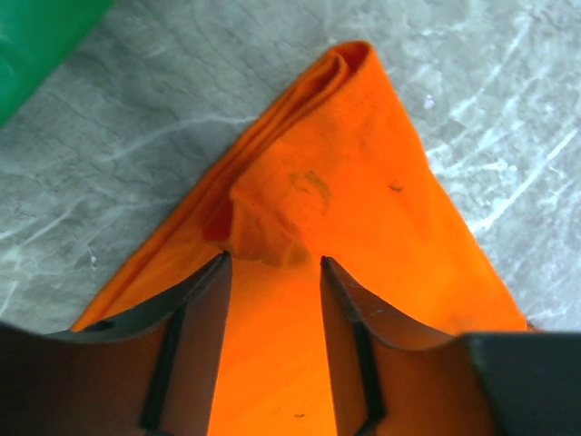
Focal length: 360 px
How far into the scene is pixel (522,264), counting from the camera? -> The depth is 14.3 inches.
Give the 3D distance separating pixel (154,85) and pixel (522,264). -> Around 15.2 inches.
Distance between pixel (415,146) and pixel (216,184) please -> That's roughly 4.4 inches.
